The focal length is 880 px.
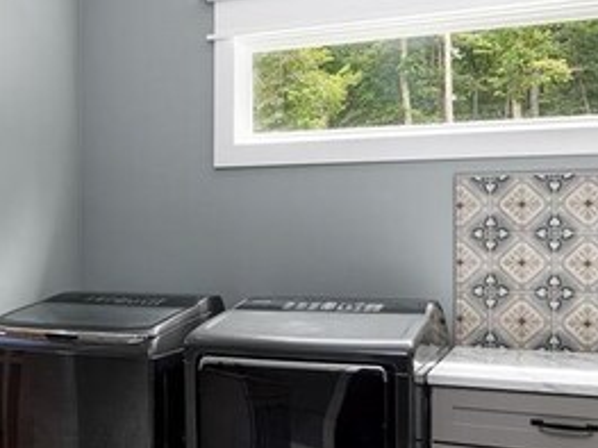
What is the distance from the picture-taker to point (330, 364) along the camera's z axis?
8.17ft

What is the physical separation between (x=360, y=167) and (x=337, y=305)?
0.56m

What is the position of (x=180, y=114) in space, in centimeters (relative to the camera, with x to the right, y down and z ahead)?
(-48, -44, 350)

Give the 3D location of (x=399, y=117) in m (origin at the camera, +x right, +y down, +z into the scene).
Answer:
(0.36, -0.39, 3.37)

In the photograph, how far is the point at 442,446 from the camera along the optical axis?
264cm

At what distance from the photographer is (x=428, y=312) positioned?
2887 millimetres

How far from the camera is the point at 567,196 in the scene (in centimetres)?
311

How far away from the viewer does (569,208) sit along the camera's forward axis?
3.11 metres

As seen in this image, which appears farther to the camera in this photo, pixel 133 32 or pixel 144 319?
pixel 133 32

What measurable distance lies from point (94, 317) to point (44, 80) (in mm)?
1068

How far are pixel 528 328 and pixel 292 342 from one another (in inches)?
38.6

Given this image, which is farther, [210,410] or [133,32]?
[133,32]

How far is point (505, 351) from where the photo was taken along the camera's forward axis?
10.2 feet

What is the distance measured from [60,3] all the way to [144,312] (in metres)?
1.42

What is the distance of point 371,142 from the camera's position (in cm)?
328

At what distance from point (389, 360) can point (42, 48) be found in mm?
1892

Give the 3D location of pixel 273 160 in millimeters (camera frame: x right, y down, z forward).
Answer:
(-103, -241, 3373)

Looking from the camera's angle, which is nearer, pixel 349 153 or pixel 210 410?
pixel 210 410

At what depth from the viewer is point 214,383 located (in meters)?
2.61

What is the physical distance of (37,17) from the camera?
11.0 ft

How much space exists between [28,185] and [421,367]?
1631 mm
